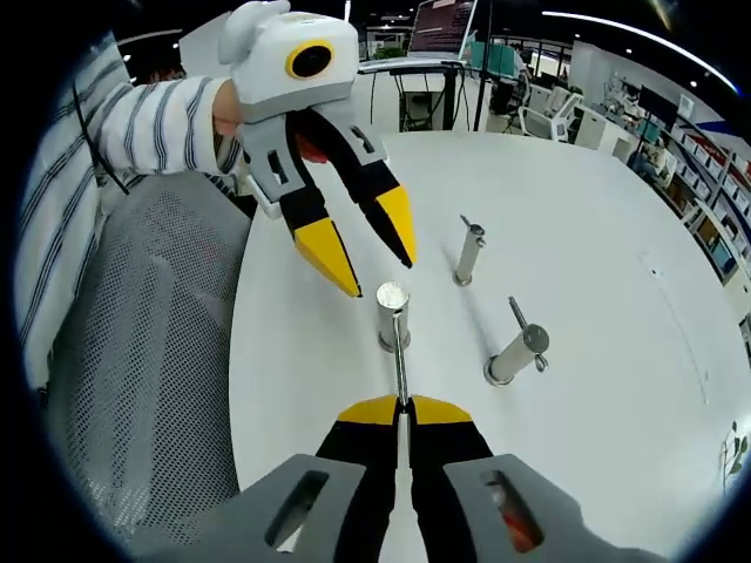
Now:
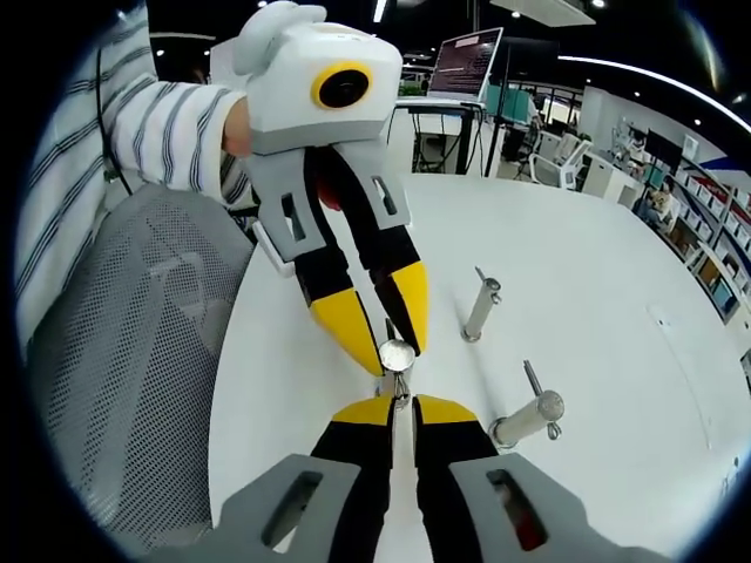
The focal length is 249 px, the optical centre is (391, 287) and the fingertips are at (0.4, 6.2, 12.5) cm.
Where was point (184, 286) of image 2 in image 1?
[191, 271]
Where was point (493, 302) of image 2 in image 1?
[478, 245]
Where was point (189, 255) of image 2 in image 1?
[191, 239]
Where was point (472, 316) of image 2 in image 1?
[461, 261]
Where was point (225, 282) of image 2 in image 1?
[229, 260]
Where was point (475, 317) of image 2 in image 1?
[464, 261]
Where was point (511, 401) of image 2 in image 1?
[502, 338]
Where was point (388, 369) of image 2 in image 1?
[385, 308]
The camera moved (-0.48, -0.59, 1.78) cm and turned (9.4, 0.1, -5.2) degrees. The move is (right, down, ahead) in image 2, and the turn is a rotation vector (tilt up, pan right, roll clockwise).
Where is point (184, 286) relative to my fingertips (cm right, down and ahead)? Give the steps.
In image 1: (191, 271)
Lens distortion: too large to triangulate
Depth by eye ≈ 19.2 cm
Right of the camera ≈ -21.5 cm
Down from the camera ≈ -0.1 cm
From the fingertips = (right, down, depth) - fingertips = (-21.5, -0.1, 19.2) - (0.4, 6.2, 12.5) = (-21.9, -6.3, 6.7) cm
Between the fingers? no
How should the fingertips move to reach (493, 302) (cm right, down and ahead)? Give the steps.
In image 1: (478, 245)
Lens distortion: too large to triangulate
Depth by eye ≈ 16.7 cm
Right of the camera ≈ 7.3 cm
Down from the camera ≈ 1.0 cm
From the fingertips = (right, down, depth) - fingertips = (7.3, 1.0, 16.7) - (0.4, 6.2, 12.5) = (6.9, -5.2, 4.2) cm
Between the fingers? no
